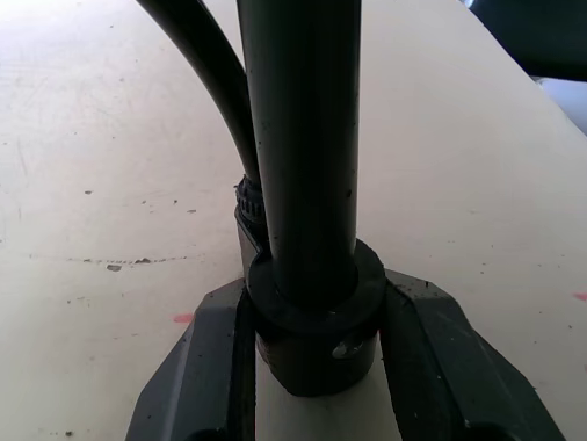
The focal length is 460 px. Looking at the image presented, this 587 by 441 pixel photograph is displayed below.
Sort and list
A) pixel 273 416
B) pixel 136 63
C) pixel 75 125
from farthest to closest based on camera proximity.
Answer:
1. pixel 136 63
2. pixel 75 125
3. pixel 273 416

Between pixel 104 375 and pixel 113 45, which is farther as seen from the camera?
pixel 113 45

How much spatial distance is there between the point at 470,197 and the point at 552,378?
0.061 metres

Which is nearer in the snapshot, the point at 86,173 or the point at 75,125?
the point at 86,173

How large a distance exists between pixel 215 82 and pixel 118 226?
7.8cm

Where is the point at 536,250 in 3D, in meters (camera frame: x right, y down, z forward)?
(0.068, 0.008, 0.129)

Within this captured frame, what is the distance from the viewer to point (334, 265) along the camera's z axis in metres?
0.079

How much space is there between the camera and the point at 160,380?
6.5 centimetres

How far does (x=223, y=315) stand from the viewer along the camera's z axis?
74 millimetres

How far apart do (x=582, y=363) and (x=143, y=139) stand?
0.155m

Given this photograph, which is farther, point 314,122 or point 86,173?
point 86,173

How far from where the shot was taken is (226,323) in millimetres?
72

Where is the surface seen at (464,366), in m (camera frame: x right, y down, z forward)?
(0.024, 0.021, 0.064)

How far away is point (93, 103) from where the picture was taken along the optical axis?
0.195 meters

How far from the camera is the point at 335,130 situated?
6.6cm

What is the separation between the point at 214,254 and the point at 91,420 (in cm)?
5.2

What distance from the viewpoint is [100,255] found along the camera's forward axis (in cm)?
12.9

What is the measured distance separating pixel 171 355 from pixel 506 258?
97mm

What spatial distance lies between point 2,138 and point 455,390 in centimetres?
18.7

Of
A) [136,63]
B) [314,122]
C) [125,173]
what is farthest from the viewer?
[136,63]

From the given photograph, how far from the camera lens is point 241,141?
82 mm

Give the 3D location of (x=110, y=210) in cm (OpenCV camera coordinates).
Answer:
(-5.8, -0.3, 14.3)

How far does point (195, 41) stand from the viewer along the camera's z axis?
0.236 ft
